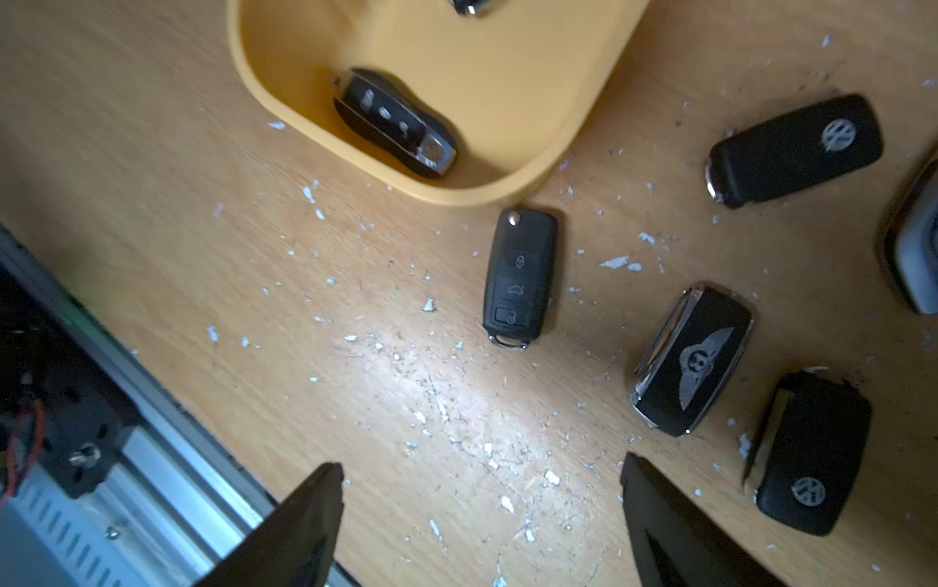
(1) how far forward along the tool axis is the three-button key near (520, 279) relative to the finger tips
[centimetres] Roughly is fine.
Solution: 9 cm
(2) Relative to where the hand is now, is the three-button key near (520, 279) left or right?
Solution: Right
